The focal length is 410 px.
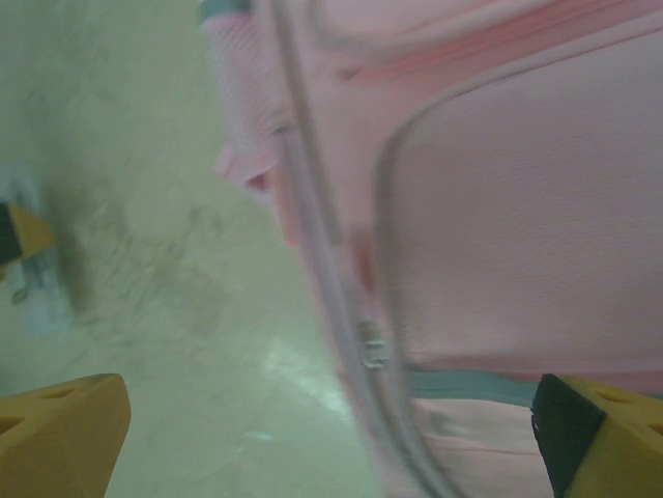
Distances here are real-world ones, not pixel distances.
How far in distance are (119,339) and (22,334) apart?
0.376ft

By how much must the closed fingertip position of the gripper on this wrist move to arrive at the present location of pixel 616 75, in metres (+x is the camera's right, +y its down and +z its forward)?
(0.081, -0.085, 0.022)

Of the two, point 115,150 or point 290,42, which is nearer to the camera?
point 290,42

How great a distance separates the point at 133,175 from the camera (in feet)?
0.954

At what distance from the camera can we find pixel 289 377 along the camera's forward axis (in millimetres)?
244

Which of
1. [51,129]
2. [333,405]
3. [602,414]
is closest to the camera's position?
[602,414]

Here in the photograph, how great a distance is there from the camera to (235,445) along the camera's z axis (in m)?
0.260

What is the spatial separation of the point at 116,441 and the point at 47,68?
353 mm

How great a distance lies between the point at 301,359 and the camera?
0.790ft

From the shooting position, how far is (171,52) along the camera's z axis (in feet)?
0.903

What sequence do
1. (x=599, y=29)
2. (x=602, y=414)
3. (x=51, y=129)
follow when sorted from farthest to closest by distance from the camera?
(x=51, y=129)
(x=599, y=29)
(x=602, y=414)

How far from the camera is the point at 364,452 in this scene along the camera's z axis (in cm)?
22.6

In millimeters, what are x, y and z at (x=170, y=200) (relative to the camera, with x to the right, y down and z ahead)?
(-112, -32, 278)

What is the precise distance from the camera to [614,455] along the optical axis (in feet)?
0.226

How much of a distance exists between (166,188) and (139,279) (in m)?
0.069

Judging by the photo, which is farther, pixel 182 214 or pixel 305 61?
pixel 182 214

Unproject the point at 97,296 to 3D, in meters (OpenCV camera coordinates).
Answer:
(-0.180, 0.037, 0.306)

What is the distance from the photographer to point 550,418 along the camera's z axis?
0.088 metres

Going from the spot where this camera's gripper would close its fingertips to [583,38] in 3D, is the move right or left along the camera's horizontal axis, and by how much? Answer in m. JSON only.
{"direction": "right", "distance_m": 0.072}

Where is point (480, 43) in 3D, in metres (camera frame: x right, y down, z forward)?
(0.046, -0.064, 0.125)

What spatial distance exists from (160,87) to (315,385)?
0.740 ft

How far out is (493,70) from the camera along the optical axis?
0.127 metres

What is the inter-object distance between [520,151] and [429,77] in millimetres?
39

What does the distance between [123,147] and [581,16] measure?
0.288m

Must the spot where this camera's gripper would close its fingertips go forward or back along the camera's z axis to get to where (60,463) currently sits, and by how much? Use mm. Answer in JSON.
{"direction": "back", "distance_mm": 21}

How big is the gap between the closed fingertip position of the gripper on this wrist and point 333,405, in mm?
150
